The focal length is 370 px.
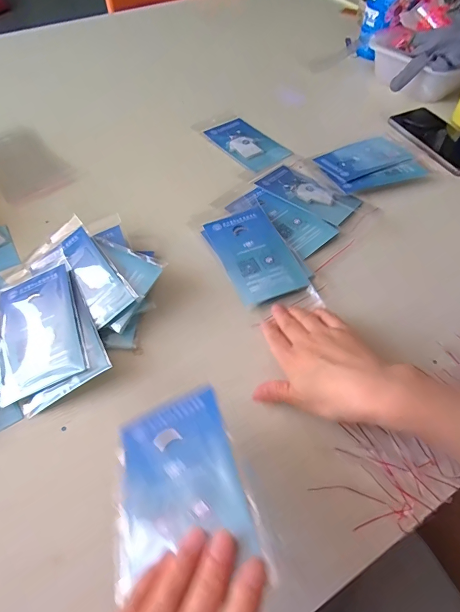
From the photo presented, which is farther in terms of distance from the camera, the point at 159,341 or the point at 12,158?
the point at 12,158

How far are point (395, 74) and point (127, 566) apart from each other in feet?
2.644

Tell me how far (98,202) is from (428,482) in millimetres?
508

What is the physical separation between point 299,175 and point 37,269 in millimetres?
380

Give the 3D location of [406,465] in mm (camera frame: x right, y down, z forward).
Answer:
(150, 136, 320)

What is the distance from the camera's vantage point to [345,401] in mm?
290

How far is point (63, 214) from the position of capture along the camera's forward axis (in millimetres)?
511

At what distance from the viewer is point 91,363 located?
356mm

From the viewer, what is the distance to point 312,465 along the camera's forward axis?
0.324m

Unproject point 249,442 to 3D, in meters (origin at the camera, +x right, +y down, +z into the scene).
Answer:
(0.017, 0.121, 0.332)

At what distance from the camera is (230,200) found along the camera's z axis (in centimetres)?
52.1

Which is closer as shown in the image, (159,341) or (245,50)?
(159,341)

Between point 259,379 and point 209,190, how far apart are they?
0.990 feet

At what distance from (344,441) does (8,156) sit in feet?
2.026

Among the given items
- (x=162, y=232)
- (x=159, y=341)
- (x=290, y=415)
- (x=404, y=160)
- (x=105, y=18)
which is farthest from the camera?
(x=105, y=18)

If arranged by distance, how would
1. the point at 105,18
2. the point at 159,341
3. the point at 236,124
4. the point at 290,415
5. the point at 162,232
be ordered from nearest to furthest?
the point at 290,415 → the point at 159,341 → the point at 162,232 → the point at 236,124 → the point at 105,18

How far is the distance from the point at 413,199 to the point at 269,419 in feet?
1.254

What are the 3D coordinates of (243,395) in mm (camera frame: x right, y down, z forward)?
(13, 85, 356)

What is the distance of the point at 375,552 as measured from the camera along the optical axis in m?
0.288

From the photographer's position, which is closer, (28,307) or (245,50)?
(28,307)

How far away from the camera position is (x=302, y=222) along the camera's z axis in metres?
0.488

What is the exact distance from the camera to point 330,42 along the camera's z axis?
956mm

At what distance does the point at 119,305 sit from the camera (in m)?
0.392
